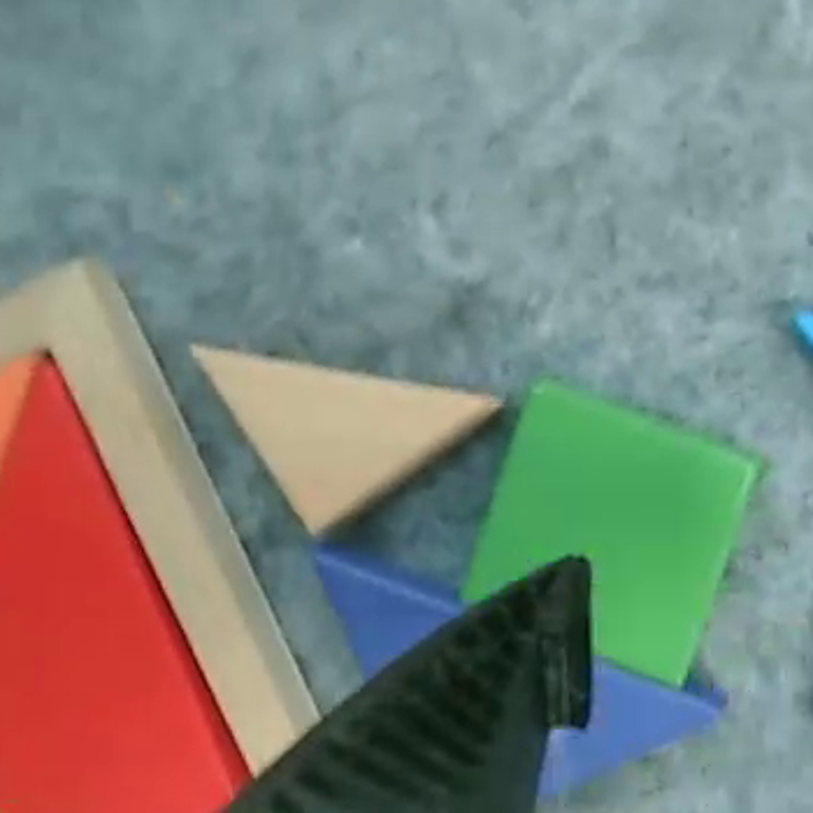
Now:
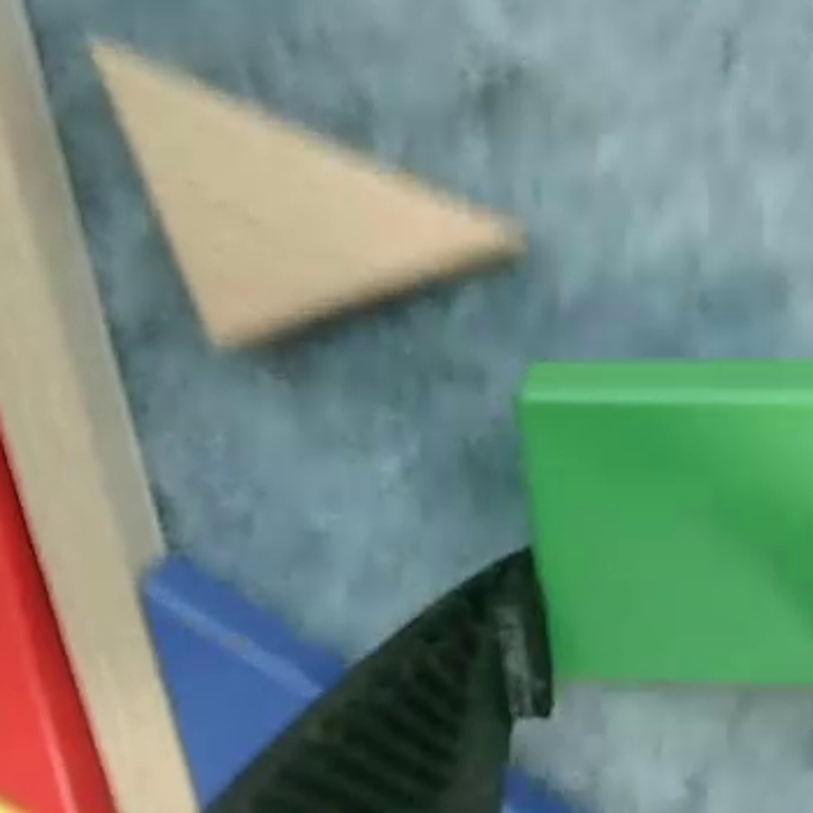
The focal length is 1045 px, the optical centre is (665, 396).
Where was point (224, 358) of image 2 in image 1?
[322, 543]
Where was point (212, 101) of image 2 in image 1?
[274, 364]
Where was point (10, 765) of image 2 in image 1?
out of view
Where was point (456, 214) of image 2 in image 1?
[454, 394]
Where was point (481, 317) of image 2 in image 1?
[488, 462]
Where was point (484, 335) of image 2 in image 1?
[493, 475]
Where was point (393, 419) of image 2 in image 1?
[445, 552]
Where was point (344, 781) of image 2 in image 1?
on the gripper
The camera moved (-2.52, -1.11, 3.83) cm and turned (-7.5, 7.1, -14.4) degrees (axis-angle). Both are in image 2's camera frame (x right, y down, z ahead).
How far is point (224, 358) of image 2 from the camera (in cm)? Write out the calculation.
In image 1: (322, 543)
Lens distortion: small
With the camera's turn undone = (322, 543) rotated by (7.5, -7.1, 14.4) degrees = (165, 300)
Parallax in x = 165 - 224 = -59 px
Pixels from centre = 165 - 665 = -500 px
Depth = (focal length · move right - pixels from centre · move ahead) / parallax = (1045 · (-2.52) - (-500) · 3.83) / (-59) = (-2633.4 - (-1915)) / (-59) = -718.4 / (-59) = 12.2 cm
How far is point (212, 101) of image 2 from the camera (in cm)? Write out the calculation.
In image 1: (274, 364)
Lens distortion: small
With the camera's turn undone = (274, 364) rotated by (7.5, -7.1, 14.4) degrees = (150, 100)
Parallax in x = 150 - 212 = -62 px
Pixels from centre = 150 - 665 = -515 px
Depth = (focal length · move right - pixels from centre · move ahead) / parallax = (1045 · (-2.52) - (-515) · 3.83) / (-62) = (-2633.4 - (-1972.45)) / (-62) = -660.95 / (-62) = 10.7 cm
